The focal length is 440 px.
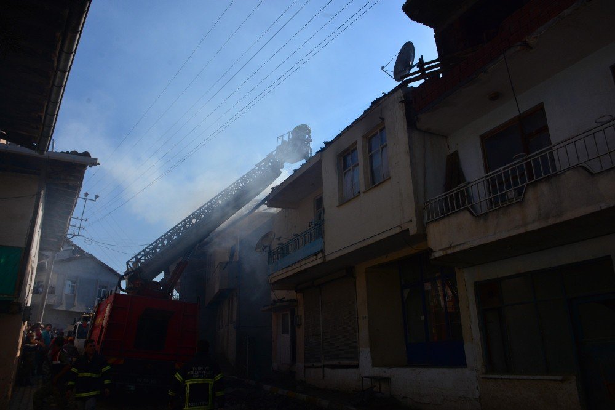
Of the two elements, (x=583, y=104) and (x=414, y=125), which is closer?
(x=583, y=104)

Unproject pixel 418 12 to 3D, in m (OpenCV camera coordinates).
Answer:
(2.90, -5.02, 11.42)

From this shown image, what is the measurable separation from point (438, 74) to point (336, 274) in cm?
671

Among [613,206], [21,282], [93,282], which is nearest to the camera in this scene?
[613,206]

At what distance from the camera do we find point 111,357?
1181 cm

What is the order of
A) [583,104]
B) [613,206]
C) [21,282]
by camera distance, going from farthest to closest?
1. [21,282]
2. [583,104]
3. [613,206]

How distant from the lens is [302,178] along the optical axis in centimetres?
1554

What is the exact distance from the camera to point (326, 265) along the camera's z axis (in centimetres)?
1317

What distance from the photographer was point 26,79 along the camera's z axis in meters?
5.66

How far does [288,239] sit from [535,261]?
11.0m

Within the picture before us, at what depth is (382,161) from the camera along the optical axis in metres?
11.4

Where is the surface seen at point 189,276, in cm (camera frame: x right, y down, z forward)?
(-905, 546, 3362)

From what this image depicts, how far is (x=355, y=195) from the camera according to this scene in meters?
12.0

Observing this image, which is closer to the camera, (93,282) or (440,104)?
(440,104)

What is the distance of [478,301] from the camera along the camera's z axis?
9359 mm

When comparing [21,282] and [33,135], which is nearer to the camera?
[33,135]

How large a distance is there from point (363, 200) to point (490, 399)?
5.31 metres

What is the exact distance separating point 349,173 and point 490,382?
6.54 metres

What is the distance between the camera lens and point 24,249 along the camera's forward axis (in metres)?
11.9

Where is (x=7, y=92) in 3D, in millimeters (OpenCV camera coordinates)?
(-4006, -1508, 5844)

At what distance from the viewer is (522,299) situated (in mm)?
8789

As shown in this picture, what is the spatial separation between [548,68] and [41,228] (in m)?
16.3

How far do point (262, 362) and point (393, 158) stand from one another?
1611 cm
